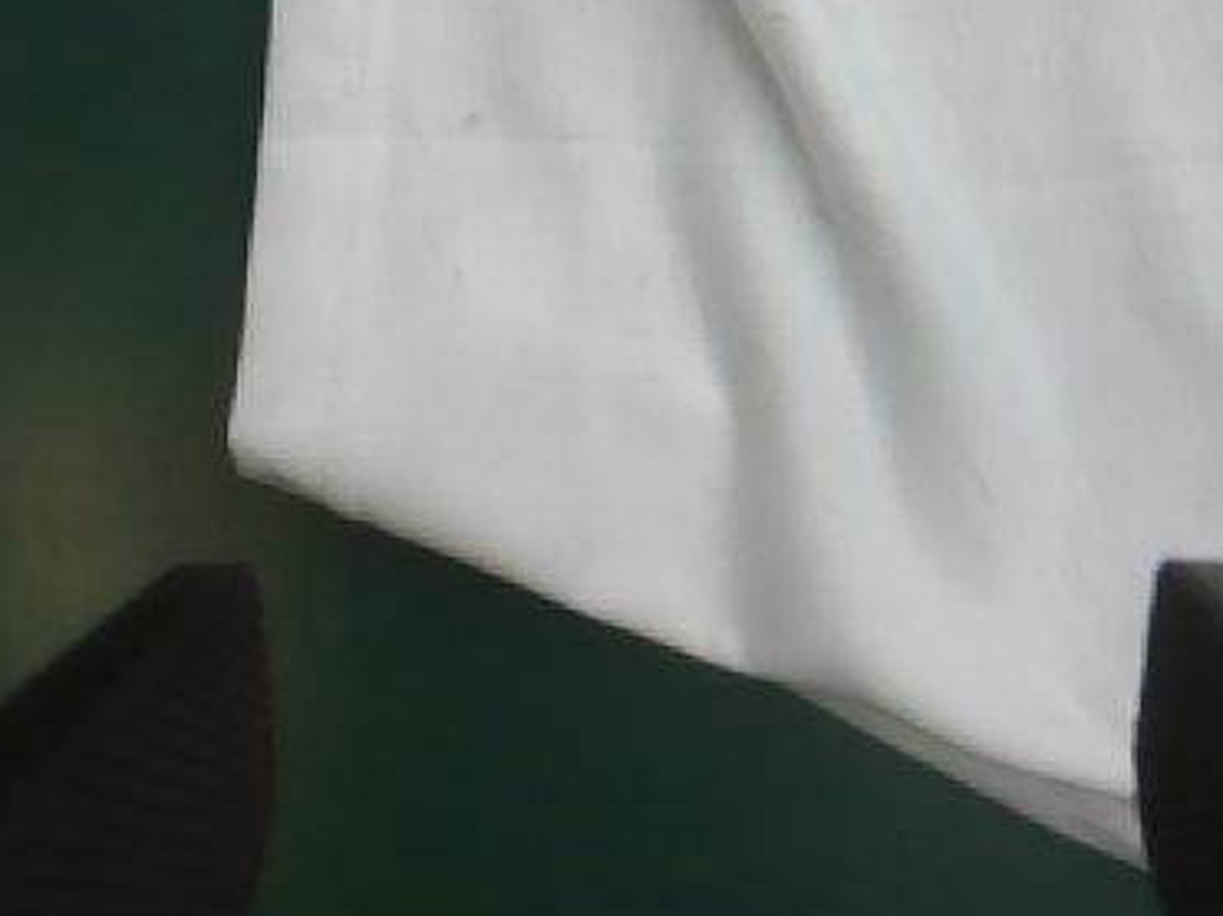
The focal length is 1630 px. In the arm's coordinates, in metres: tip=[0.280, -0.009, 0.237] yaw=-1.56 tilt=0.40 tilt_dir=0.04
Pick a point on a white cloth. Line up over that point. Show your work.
White cloth: pixel (993, 74)
Where the gripper would land: (723, 464)
Gap right in the image ~ 0.049 m
Gap up in the image ~ 0.065 m
Image right, in the arm's axes = (cos(yaw), sin(yaw)) = (cos(-1.56), sin(-1.56)) = (0.011, -1.000)
Image up, in the arm's axes = (-sin(yaw), cos(yaw)) = (1.000, 0.011)
Move = gap right * image right + gap up * image up = 0.049 * (0.011, -1.000) + 0.065 * (1.000, 0.011) = (0.066, -0.048) m
Target = tip + move = (0.280, -0.009) + (0.066, -0.048) = (0.346, -0.057) m
Length of the move = sqrt(0.066**2 + (-0.048)**2) = 0.082 m
Lined up to begin with (within 0.02 m)? 0.082 >= 0.02, so no
